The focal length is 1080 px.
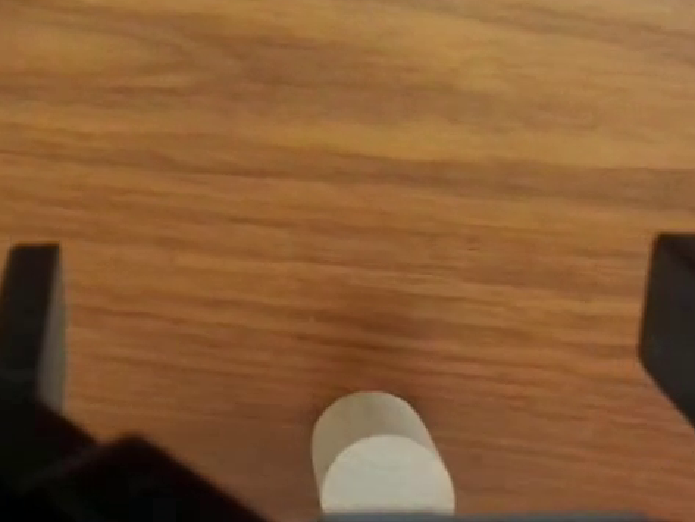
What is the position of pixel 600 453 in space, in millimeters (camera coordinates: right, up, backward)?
(61, -47, -284)

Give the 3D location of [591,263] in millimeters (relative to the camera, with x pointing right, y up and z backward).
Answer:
(58, 0, -275)

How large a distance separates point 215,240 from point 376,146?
0.046 m

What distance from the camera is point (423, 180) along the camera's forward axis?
0.878ft

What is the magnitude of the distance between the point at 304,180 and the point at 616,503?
0.366 feet

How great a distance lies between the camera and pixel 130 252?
265 millimetres

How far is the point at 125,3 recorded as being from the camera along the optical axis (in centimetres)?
25.3

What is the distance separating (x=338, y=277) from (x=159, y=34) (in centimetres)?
7.4

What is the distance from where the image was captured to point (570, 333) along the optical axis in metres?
0.278

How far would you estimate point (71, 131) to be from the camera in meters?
0.258

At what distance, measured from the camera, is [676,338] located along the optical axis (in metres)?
0.161

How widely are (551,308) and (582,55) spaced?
6.2 centimetres

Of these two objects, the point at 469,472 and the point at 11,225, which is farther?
the point at 469,472

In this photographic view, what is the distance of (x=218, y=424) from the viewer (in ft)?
0.904

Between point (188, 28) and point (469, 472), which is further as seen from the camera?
point (469, 472)

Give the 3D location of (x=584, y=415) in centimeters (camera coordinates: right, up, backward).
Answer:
(5.7, -3.7, -28.2)

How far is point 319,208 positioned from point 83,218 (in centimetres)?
5.9

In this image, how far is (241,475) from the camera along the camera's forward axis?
279 millimetres

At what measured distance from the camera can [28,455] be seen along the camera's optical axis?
0.333 ft

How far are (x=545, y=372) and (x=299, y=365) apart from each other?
6.0cm
